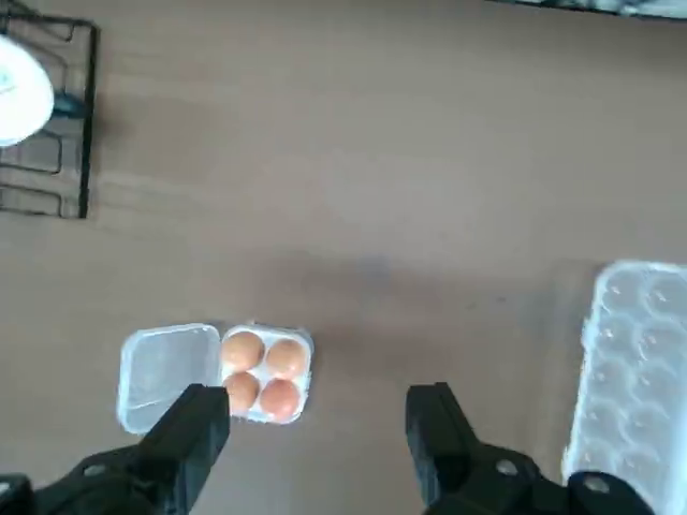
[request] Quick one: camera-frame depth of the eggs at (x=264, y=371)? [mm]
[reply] 466
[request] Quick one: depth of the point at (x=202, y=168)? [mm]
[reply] 485
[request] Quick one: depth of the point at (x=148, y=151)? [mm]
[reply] 488
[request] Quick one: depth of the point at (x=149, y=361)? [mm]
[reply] 418
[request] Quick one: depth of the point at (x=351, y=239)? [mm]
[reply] 477
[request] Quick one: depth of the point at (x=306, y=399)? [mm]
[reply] 489
